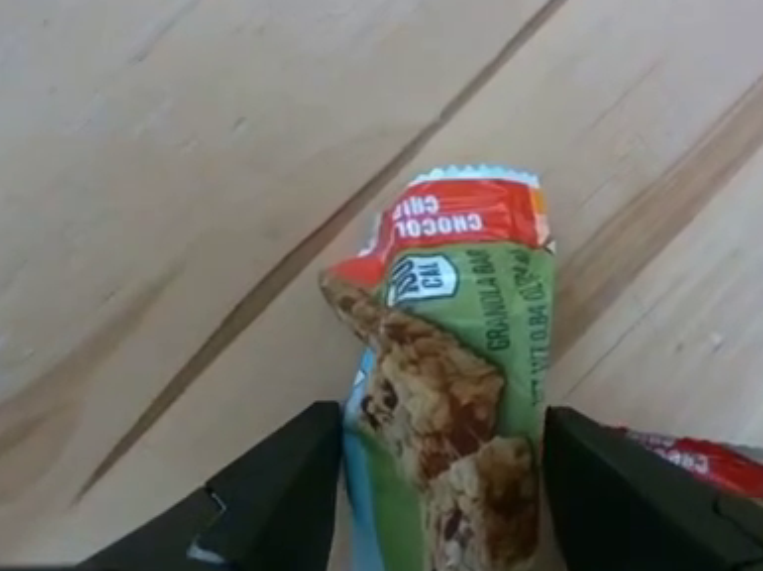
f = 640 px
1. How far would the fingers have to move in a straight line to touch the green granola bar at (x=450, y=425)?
Approx. 0.8 inches.
